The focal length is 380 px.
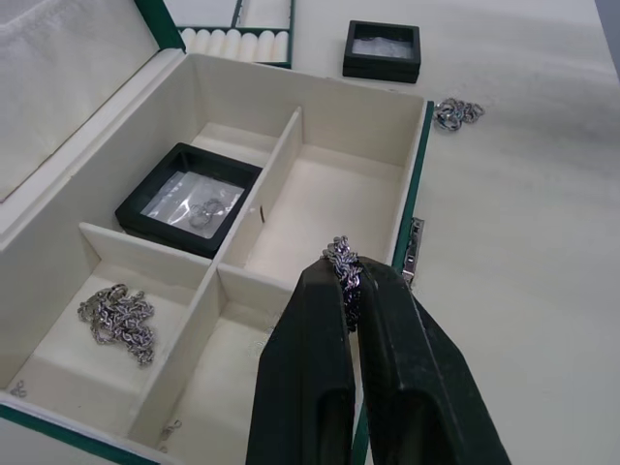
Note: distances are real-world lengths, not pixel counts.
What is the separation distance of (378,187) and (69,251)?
0.609 feet

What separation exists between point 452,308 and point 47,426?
0.616ft

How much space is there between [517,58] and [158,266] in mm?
379

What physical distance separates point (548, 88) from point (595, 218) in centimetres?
15.0

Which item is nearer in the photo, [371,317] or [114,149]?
[371,317]

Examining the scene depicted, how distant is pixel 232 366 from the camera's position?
18.8 cm

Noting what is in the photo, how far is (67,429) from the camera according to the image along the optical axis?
0.122 metres

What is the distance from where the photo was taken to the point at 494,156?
11.34 inches

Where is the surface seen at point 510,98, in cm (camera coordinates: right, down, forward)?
(17.5, -11.5, 33.2)

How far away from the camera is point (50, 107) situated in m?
0.198

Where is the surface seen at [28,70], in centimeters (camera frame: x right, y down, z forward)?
(-13.7, -7.9, 18.7)

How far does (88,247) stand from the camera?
0.203m

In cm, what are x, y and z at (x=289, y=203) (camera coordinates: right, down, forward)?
(-1.3, -1.8, 25.1)

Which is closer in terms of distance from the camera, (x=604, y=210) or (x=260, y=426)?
(x=260, y=426)

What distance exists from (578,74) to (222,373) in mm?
403

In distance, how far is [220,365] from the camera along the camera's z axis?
0.187 m

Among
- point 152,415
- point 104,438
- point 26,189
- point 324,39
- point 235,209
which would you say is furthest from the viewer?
point 324,39

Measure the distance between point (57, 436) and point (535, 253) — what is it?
253mm

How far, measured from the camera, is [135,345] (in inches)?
7.37

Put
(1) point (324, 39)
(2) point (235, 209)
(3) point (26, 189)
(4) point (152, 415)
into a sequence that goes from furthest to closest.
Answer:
1. (1) point (324, 39)
2. (2) point (235, 209)
3. (3) point (26, 189)
4. (4) point (152, 415)

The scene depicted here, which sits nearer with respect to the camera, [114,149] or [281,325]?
[281,325]

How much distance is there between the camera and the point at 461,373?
0.210ft

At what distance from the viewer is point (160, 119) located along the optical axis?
0.239m
